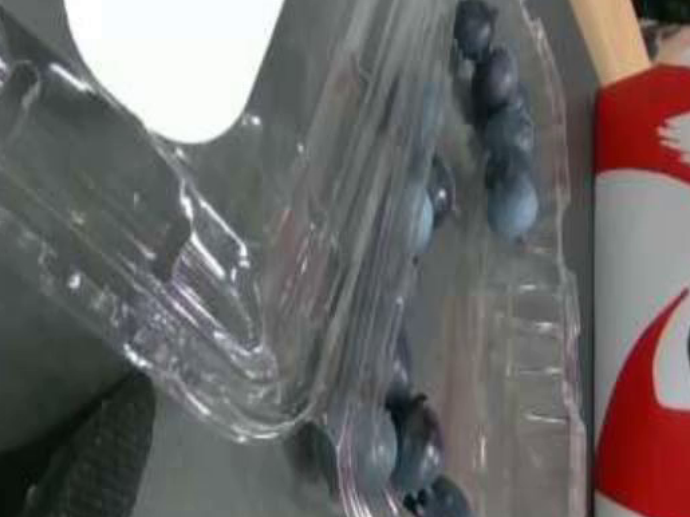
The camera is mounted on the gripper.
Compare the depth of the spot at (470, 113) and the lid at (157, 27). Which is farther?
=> The spot at (470, 113), I'd say.
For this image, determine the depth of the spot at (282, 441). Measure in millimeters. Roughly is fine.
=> It's roughly 145 mm from the lens.
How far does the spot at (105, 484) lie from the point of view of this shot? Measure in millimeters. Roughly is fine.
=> Looks like 97 mm.
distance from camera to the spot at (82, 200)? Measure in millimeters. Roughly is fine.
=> Approximately 116 mm.
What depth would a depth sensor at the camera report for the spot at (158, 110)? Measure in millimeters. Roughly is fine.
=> About 108 mm.
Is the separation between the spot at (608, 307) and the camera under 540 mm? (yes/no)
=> yes
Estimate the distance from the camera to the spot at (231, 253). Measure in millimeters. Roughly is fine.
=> It's 140 mm away.
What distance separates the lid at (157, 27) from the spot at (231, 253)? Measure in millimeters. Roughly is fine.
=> approx 42 mm
